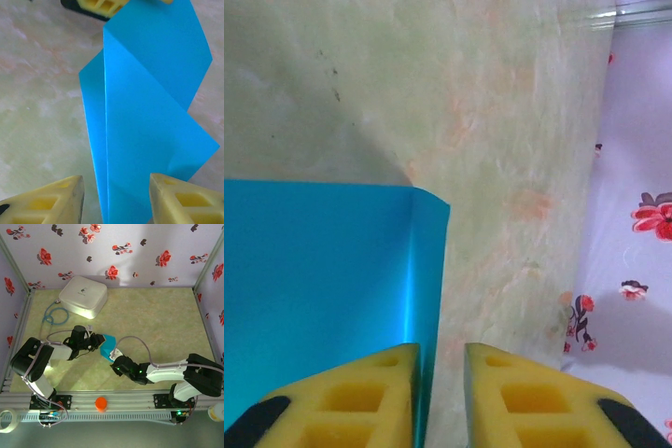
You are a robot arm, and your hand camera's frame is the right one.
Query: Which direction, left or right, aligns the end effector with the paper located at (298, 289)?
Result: Left
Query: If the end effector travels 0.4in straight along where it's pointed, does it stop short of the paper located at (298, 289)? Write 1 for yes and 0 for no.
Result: 1
